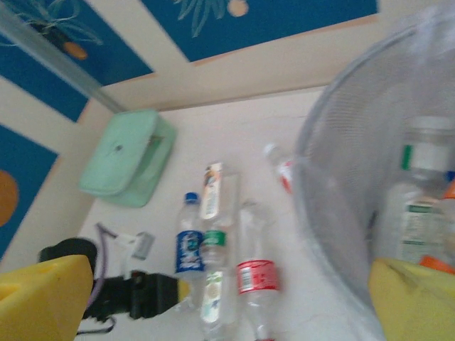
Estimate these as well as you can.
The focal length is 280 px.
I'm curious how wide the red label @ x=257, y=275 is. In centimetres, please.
4.3 centimetres

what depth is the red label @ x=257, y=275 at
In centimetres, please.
42.8 centimetres

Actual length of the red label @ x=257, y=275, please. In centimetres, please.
6.3 centimetres

